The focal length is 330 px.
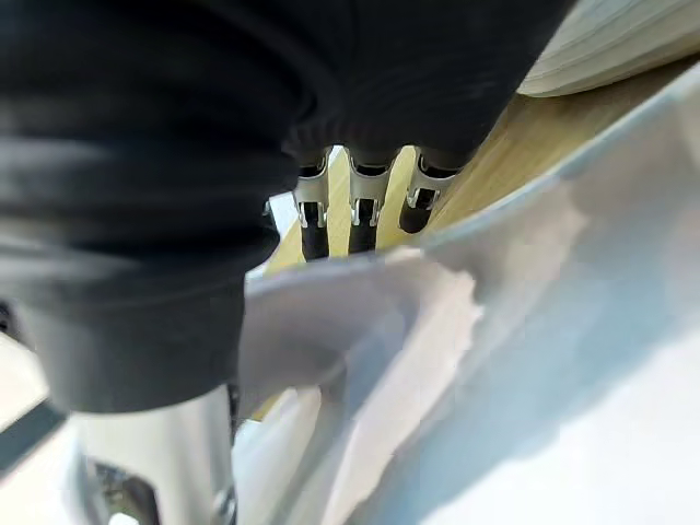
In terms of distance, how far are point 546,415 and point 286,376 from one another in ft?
0.283

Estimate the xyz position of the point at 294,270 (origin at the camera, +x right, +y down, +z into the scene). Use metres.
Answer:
(-0.016, -0.001, 0.111)

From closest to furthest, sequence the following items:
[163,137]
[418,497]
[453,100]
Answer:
[163,137], [453,100], [418,497]

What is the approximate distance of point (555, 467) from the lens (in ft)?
0.286

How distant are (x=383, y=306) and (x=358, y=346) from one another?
0.064 ft

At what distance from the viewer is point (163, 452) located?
0.057 metres

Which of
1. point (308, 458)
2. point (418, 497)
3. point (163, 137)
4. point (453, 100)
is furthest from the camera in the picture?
point (308, 458)

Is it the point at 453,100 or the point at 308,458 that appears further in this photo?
the point at 308,458

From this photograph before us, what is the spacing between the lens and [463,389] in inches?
4.40

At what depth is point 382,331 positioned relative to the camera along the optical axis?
13.2cm

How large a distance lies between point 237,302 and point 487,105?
6.2 centimetres

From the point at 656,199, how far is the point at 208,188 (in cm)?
13.9

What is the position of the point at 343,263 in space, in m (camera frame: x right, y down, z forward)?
(0.001, -0.004, 0.116)

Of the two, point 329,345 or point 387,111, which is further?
point 329,345

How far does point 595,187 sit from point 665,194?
0.021m

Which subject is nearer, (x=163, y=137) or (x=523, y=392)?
(x=163, y=137)

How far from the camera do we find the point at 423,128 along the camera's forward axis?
7.2 centimetres

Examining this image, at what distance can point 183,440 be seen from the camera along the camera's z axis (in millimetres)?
59

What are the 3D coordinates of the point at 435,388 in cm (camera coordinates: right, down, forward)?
(3.3, 4.0, 11.6)

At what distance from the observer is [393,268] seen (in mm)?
121

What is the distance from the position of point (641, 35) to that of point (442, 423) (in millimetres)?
136

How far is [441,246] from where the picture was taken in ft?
0.406

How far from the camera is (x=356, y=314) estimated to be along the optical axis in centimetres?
12.5
